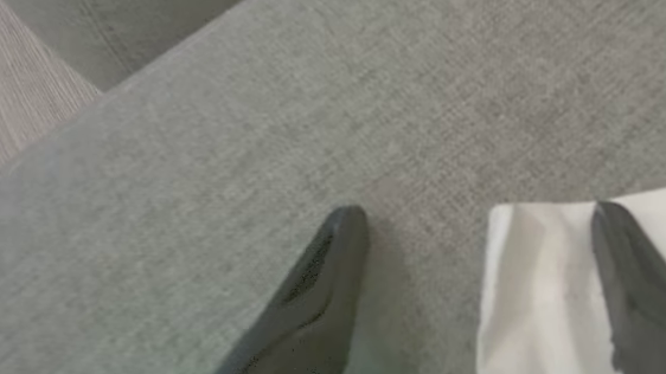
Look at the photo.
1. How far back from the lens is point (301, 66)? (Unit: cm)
Roughly 13.5 centimetres.
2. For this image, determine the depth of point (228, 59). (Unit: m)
Roughly 0.143 metres.
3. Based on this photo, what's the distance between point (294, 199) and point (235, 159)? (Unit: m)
Roughly 0.017 metres.
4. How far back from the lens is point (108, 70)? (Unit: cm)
Roughly 28.7 centimetres.
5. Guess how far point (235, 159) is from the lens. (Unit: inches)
Roughly 5.0 inches.
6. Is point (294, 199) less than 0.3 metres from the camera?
Yes.
